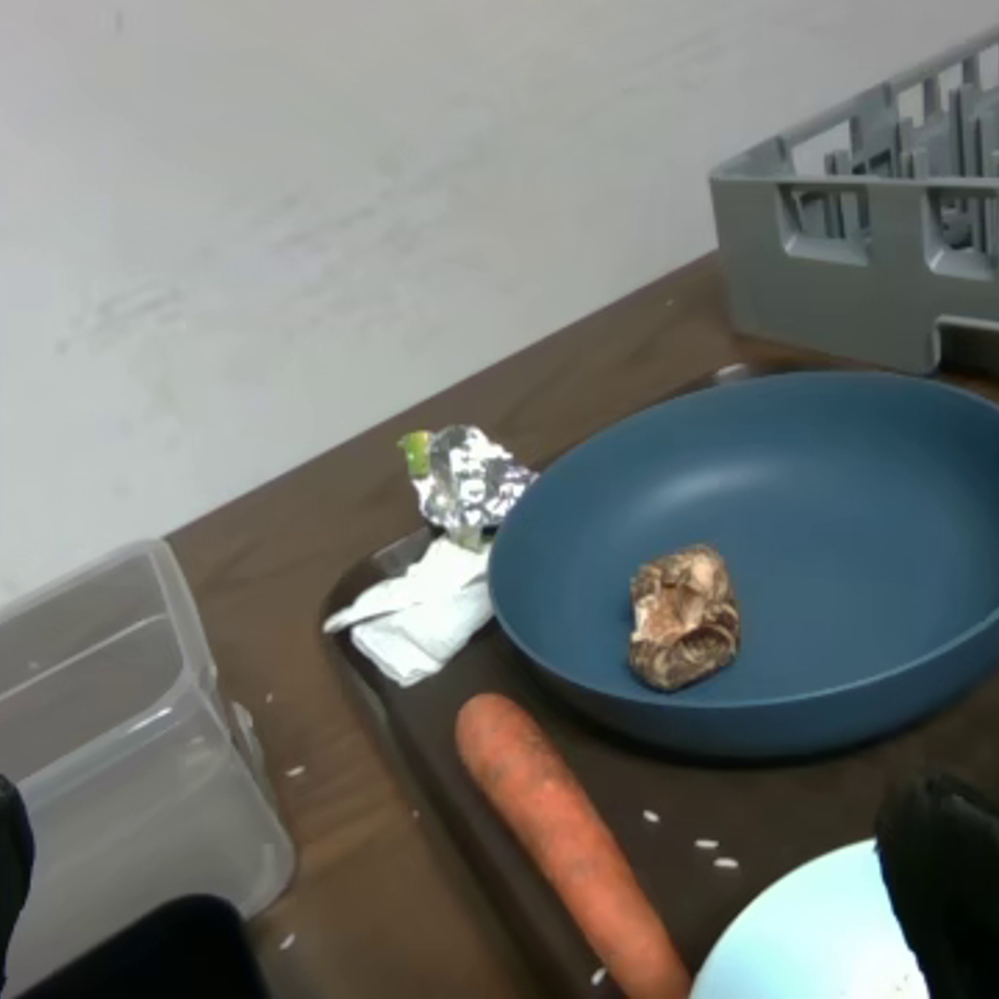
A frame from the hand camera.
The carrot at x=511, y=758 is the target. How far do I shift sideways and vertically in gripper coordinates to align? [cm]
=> 1.8 cm right, 13.4 cm down.
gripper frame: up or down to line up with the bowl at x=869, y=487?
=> Down.
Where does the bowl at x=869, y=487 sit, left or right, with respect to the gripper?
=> Right.
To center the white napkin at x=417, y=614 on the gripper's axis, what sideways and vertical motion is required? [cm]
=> 1.8 cm left, 15.2 cm down.
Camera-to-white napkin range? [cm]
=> About 40.5 cm.
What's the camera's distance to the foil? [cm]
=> About 46.6 cm.
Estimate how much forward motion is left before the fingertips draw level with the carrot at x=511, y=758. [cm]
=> About 15.7 cm.
